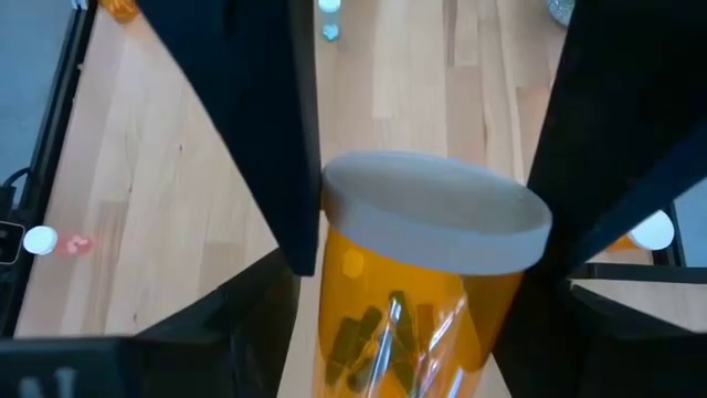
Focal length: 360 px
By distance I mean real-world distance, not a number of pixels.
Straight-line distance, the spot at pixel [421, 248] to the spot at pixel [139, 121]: 482 millimetres.
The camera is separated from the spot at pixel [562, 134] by 65 millimetres.
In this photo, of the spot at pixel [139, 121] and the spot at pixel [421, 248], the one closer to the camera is the spot at pixel [421, 248].
